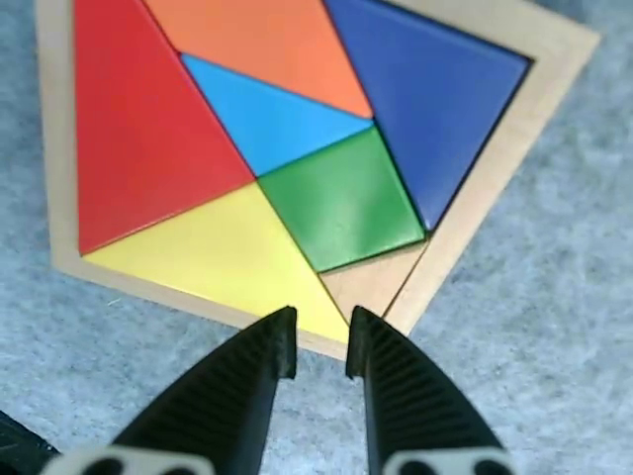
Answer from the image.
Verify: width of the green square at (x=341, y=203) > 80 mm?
No.
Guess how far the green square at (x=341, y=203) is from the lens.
~123 mm.
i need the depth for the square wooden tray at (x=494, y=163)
~113 mm.
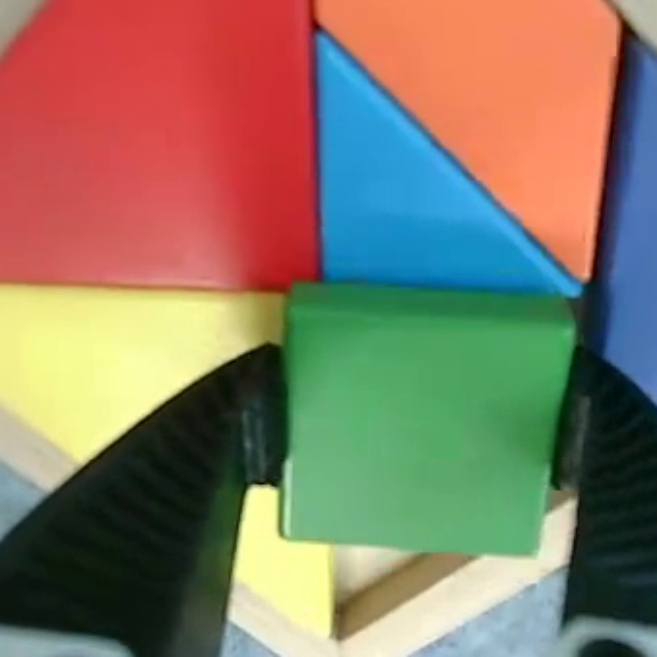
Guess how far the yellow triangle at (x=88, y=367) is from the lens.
~128 mm.
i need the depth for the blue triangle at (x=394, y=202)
~112 mm.
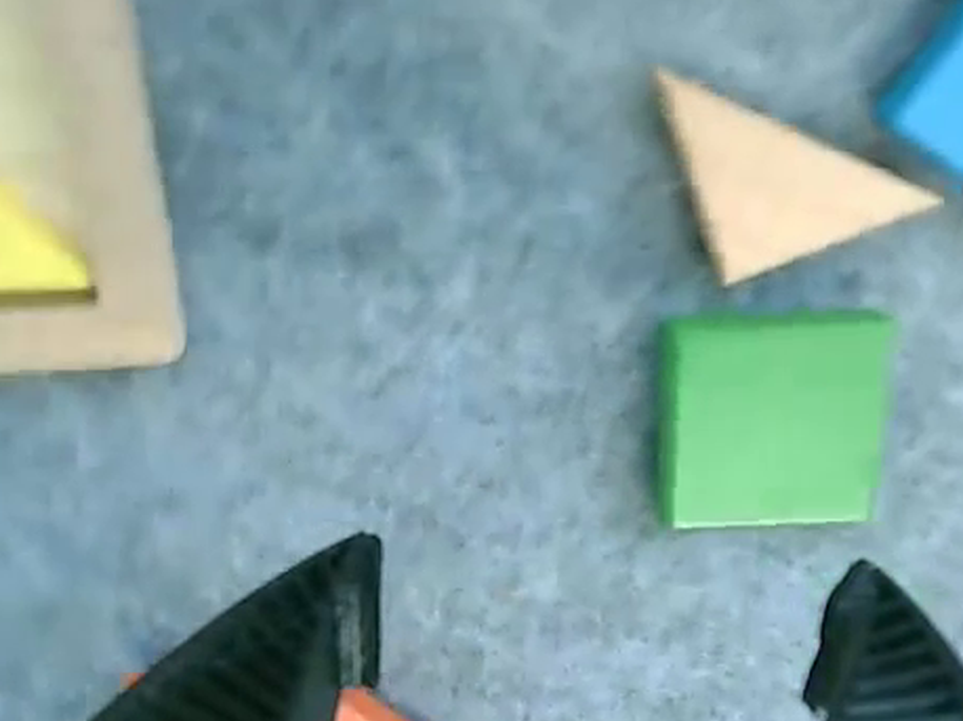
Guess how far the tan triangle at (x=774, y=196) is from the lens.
~140 mm.
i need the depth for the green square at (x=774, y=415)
~151 mm.
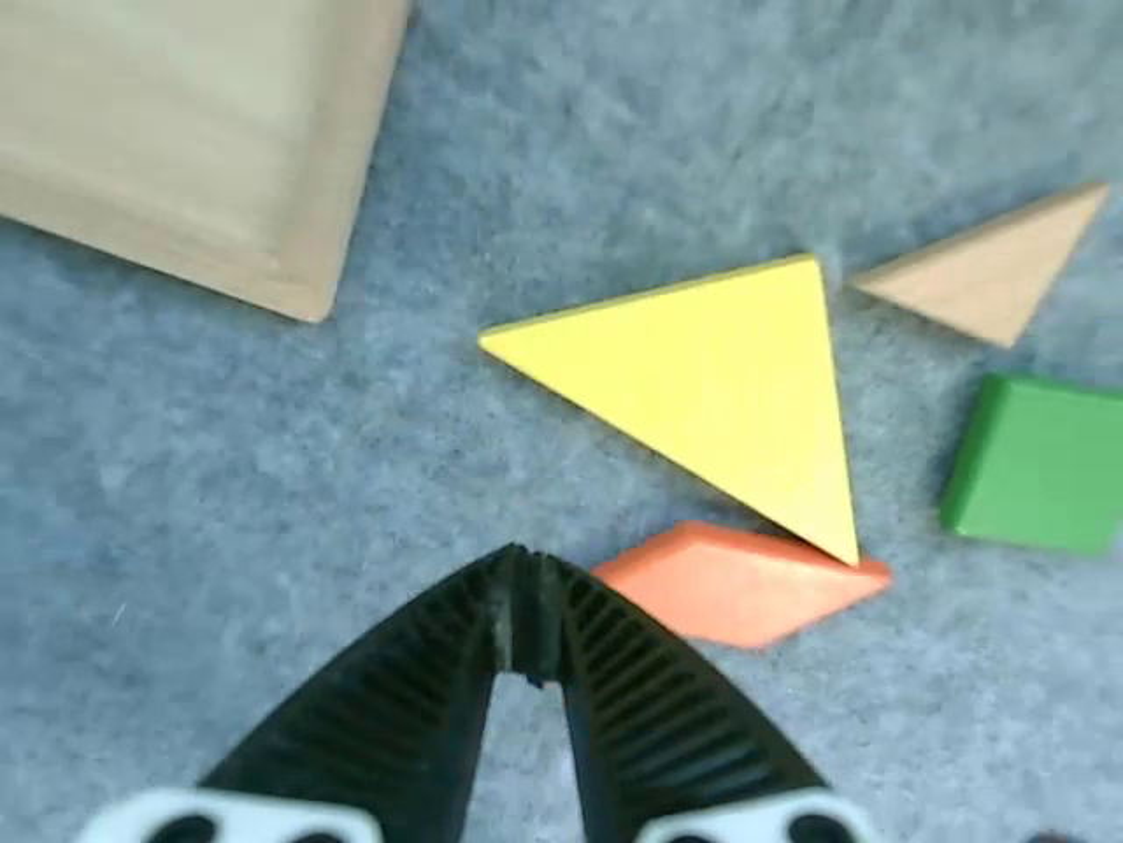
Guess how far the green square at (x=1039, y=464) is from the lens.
~164 mm.
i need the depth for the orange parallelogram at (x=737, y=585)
~176 mm.
